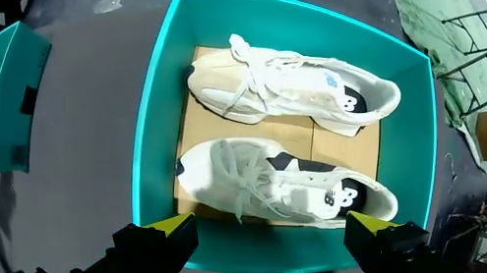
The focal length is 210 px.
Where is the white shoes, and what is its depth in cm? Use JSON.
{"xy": [286, 182], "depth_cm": 22.6}
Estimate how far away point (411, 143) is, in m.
0.280
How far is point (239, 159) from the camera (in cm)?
22.7
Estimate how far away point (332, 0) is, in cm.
126.9
